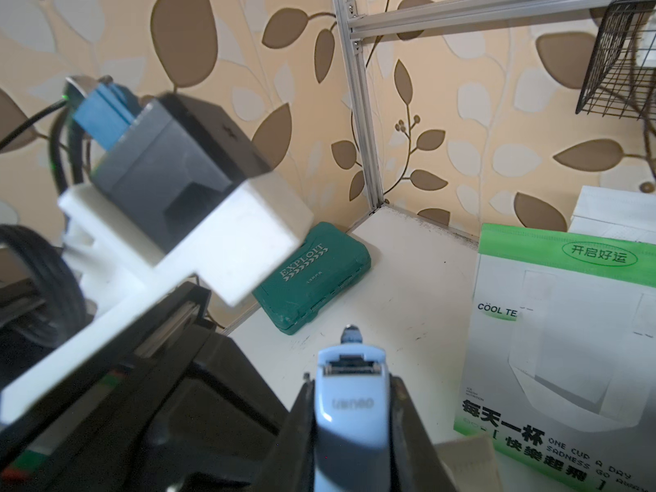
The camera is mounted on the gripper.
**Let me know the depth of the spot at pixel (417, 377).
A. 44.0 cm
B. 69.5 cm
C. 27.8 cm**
A

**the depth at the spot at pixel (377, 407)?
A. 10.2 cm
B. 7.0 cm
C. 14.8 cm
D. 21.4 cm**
B

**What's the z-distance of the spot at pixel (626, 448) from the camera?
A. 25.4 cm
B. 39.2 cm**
A

